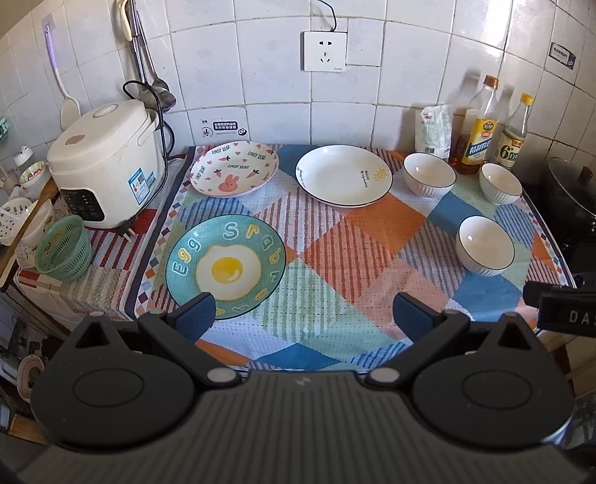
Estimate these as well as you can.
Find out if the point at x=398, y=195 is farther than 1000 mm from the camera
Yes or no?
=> No.
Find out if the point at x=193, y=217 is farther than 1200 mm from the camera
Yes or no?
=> No.
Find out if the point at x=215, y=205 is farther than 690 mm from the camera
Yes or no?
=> No.
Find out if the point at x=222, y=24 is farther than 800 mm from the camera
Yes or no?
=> No.
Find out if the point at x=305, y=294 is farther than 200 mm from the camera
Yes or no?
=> Yes.
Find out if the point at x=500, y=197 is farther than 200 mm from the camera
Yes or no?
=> Yes.
